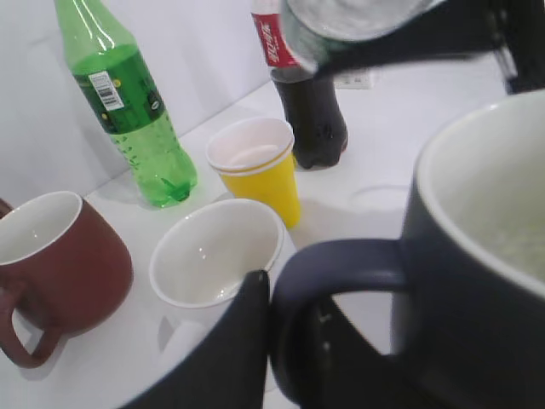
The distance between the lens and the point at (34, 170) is 46 cm.
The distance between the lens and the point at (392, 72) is 54 cm.
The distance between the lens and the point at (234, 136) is 35 cm.
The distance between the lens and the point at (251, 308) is 9 cm.
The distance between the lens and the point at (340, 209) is 37 cm.
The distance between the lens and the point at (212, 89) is 57 cm.
